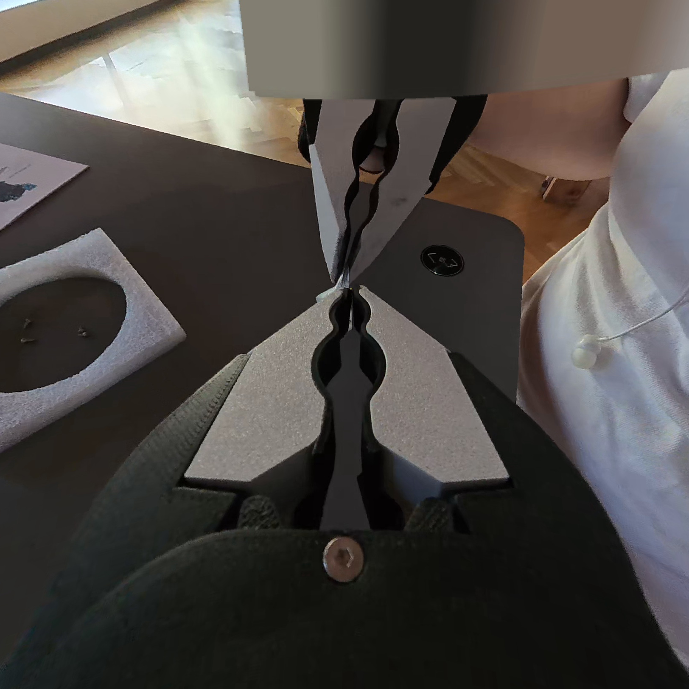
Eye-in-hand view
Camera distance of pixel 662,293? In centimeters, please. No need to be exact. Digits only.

17

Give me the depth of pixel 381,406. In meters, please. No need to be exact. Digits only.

0.08

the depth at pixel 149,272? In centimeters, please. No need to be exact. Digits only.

25

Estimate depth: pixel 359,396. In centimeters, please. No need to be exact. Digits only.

21

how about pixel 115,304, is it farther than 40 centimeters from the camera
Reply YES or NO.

NO

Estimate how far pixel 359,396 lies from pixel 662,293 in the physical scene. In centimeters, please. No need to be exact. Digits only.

17

